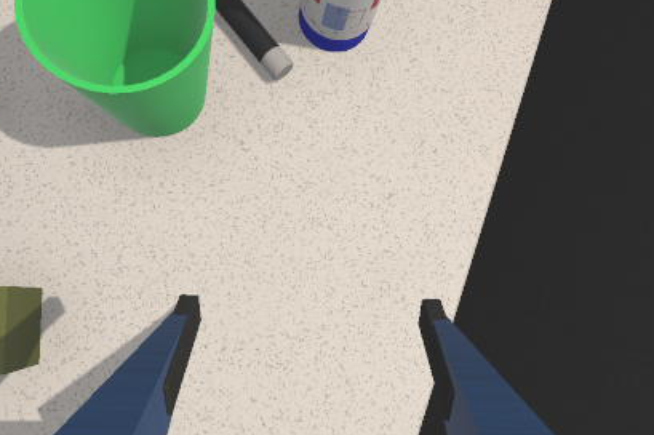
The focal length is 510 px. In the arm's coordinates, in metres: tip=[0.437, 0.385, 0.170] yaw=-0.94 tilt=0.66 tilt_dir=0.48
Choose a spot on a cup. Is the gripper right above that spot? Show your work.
Cup: at (122, 18)
Where the gripper would land if lowered vertically: (282, 304)
Gap right in the image ≈ -0.089 m
Gap up in the image ≈ 0.146 m
Image right, in the arm's axes = (cos(yaw), sin(yaw)) = (cos(-0.94), sin(-0.94)) = (0.590, -0.808)
Image up, in the arm's axes = (-sin(yaw), cos(yaw)) = (0.808, 0.590)
Move = gap right · image right + gap up · image up = -0.089 · (0.590, -0.808) + 0.146 · (0.808, 0.590) = (0.065, 0.158) m
Goal = tip + move = (0.437, 0.385) + (0.065, 0.158) = (0.502, 0.543) m
Distance to move = √(0.065² + 0.158²) = 0.171 m
Lined up (within 0.02 m)? 0.171 ≥ 0.02, so no
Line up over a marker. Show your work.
Marker: at (239, 15)
Where the gripper would land if lowered vertically: (282, 304)
Gap right in the image ≈ -0.030 m
Gap up in the image ≈ 0.163 m
Image right, in the arm's axes = (cos(yaw), sin(yaw)) = (cos(-0.94), sin(-0.94)) = (0.590, -0.808)
Image up, in the arm's axes = (-sin(yaw), cos(yaw)) = (0.808, 0.590)
Move = gap right · image right + gap up · image up = -0.030 · (0.590, -0.808) + 0.163 · (0.808, 0.590) = (0.114, 0.120) m
Goal = tip + move = (0.437, 0.385) + (0.114, 0.120) = (0.551, 0.505) m
Distance to move = √(0.114² + 0.120²) = 0.166 m
Lined up before the move (within 0.02 m)? 0.166 ≥ 0.02, so no
